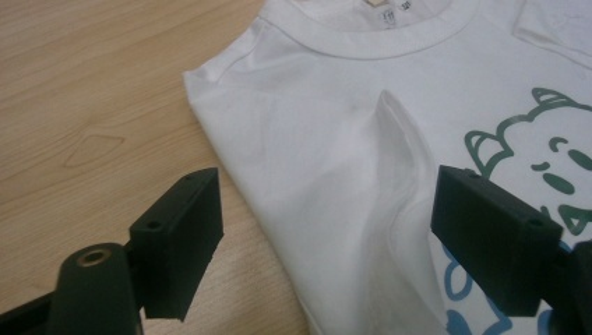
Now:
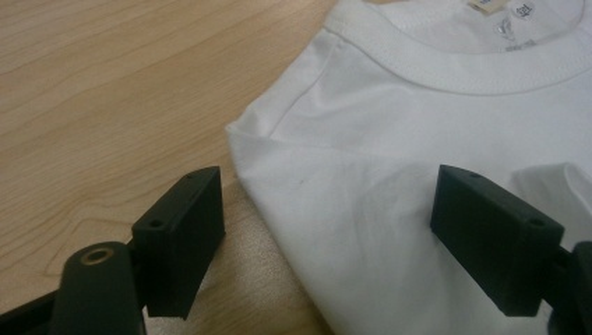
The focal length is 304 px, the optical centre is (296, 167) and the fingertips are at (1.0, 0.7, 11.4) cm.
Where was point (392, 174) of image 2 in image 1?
[292, 105]
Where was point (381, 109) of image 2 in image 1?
[292, 68]
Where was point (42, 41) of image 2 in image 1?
[64, 26]
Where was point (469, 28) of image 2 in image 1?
[363, 16]
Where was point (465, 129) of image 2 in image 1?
[348, 81]
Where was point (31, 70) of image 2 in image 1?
[56, 45]
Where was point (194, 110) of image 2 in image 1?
[166, 68]
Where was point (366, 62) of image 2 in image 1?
[284, 37]
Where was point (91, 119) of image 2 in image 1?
[97, 75]
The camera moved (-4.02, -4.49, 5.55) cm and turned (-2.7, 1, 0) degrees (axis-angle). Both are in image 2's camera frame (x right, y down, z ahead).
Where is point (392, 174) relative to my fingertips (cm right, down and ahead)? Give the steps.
Match in image 1: (292, 105)
Lens distortion: small
Without the rotation = (292, 105) rotated by (2.7, -1, 0) degrees = (287, 90)
Disparity in x = 287 − 392 = -105 px
Pixels from centre = 287 − 296 = -9 px
Depth = (focal length × move right − pixels from centre × move ahead) ÷ disparity = (304 × (-4.02) − (-9) × 5.55) ÷ (-105) = (-1222.08 − (-49.95)) ÷ (-105) = -1172.13 ÷ (-105) = 11.2 cm
Right of the camera = (x − centre x) × depth ÷ focal length = (392 − 296) × 11.2 ÷ 304 = 3.5 cm
Down from the camera = (y − centre y) × depth ÷ focal length = (174 − 167) × 11.2 ÷ 304 = 0.3 cm
From the fingertips = (right, down, depth) − fingertips = (3.5, 0.3, 11.2) − (1.0, 0.7, 11.4) = (2.5, -0.4, -0.2) cm
Would closing now pinch that exact spot? maybe
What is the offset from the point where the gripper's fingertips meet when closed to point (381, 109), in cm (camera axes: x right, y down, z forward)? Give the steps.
Match in image 1: (292, 68)
Lens distortion: small
Without the rotation = (292, 68) rotated by (2.7, -1, 0) degrees = (287, 52)
Disparity in x = 287 − 381 = -94 px
Pixels from centre = 287 − 296 = -9 px
Depth = (focal length × move right − pixels from centre × move ahead) ÷ disparity = (304 × (-4.02) − (-9) × 5.55) ÷ (-94) = (-1222.08 − (-49.95)) ÷ (-94) = -1172.13 ÷ (-94) = 12.5 cm
Right of the camera = (x − centre x) × depth ÷ focal length = (381 − 296) × 12.5 ÷ 304 = 3.5 cm
Down from the camera = (y − centre y) × depth ÷ focal length = (109 − 167) × 12.5 ÷ 304 = -2.4 cm
From the fingertips = (right, down, depth) − fingertips = (3.5, -2.4, 12.5) − (1.0, 0.7, 11.4) = (2.5, -3.1, 1.1) cm
Would closing now pinch that exact spot? no
